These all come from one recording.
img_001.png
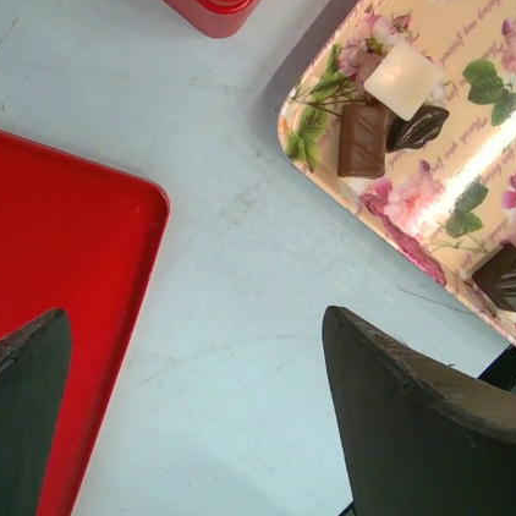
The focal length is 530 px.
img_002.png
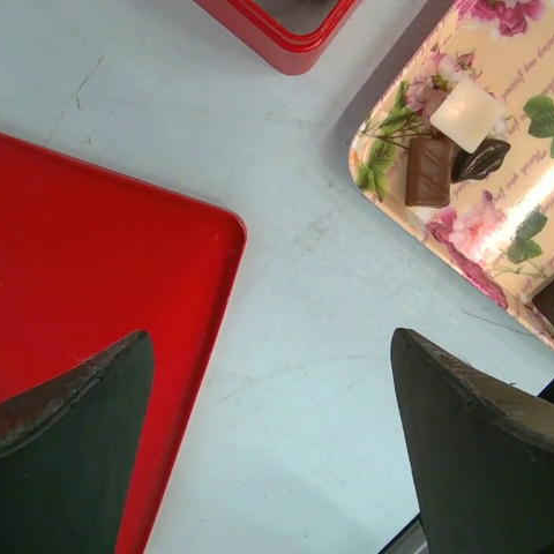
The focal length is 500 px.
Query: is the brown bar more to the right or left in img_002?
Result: right
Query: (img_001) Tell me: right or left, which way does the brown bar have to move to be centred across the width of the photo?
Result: left
